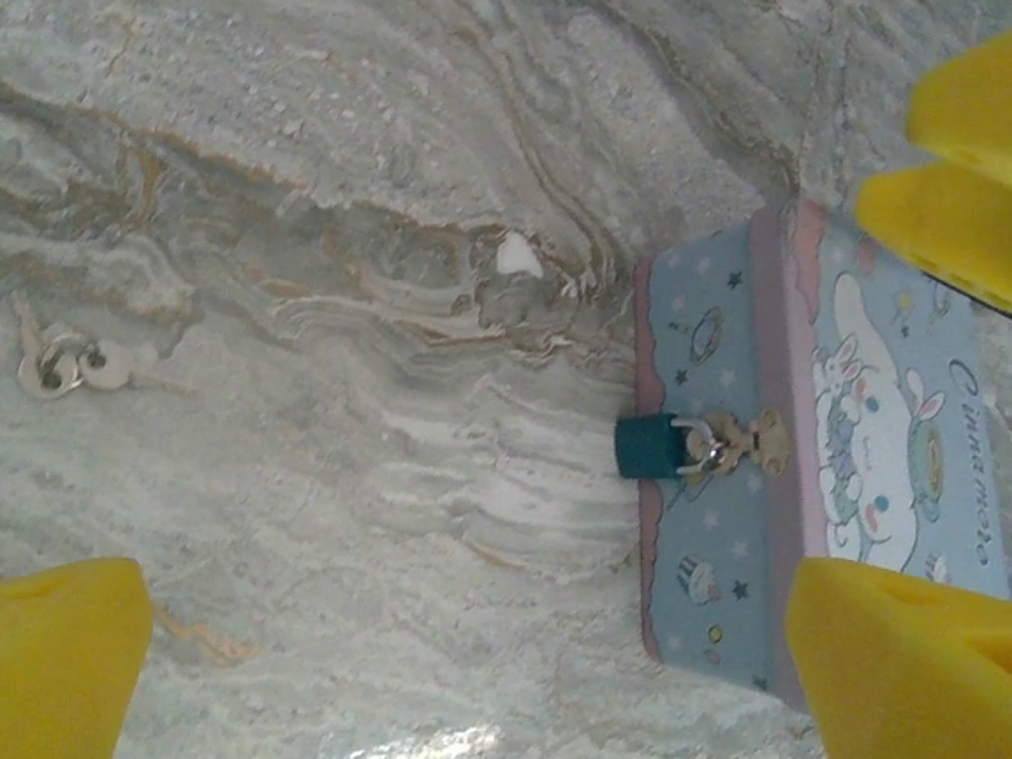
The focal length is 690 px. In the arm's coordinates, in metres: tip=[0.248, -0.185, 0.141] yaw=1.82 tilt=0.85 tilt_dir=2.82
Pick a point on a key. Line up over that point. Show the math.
Key: at (58, 365)
Going straight down, the gripper lands at: (235, 548)
Error right in the image ≈ -0.051 m
Error up in the image ≈ 0.049 m
Image right, in the arm's axes = (cos(yaw), sin(yaw)) = (cos(1.82), sin(1.82)) = (-0.247, 0.969)
Image up, in the arm's axes = (-sin(yaw), cos(yaw)) = (-0.969, -0.247)
Move = error right * image right + error up * image up = -0.051 * (-0.247, 0.969) + 0.049 * (-0.969, -0.247) = (-0.035, -0.062) m
Target = tip + move = (0.248, -0.185) + (-0.035, -0.062) = (0.213, -0.247) m
Length of the move = sqrt((-0.035)^2 + (-0.062)^2) = 0.071 m
Lined up before moving (within 0.02 m)? 0.071 >= 0.02, so no
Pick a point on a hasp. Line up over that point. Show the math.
Hasp: at (743, 439)
Going straight down, the gripper lands at: (235, 548)
Error right in the image ≈ 0.156 m
Error up in the image ≈ 0.035 m
Image right, in the arm's axes = (cos(yaw), sin(yaw)) = (cos(1.82), sin(1.82)) = (-0.247, 0.969)
Image up, in the arm's axes = (-sin(yaw), cos(yaw)) = (-0.969, -0.247)
Move = error right * image right + error up * image up = 0.156 * (-0.247, 0.969) + 0.035 * (-0.969, -0.247) = (-0.072, 0.143) m
Target = tip + move = (0.248, -0.185) + (-0.072, 0.143) = (0.176, -0.042) m
Length of the move = sqrt((-0.072)^2 + 0.143^2) = 0.160 m
Lined up before moving (within 0.02 m)? 0.160 >= 0.02, so no
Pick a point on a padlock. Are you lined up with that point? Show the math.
Padlock: at (655, 444)
Going straight down, the gripper lands at: (235, 548)
Error right in the image ≈ 0.148 m
Error up in the image ≈ 0.035 m
Image right, in the arm's axes = (cos(yaw), sin(yaw)) = (cos(1.82), sin(1.82)) = (-0.247, 0.969)
Image up, in the arm's axes = (-sin(yaw), cos(yaw)) = (-0.969, -0.247)
Move = error right * image right + error up * image up = 0.148 * (-0.247, 0.969) + 0.035 * (-0.969, -0.247) = (-0.070, 0.135) m
Target = tip + move = (0.248, -0.185) + (-0.070, 0.135) = (0.178, -0.050) m
Length of the move = sqrt((-0.070)^2 + 0.135^2) = 0.152 m
Lined up (within 0.02 m)? 0.152 >= 0.02, so no
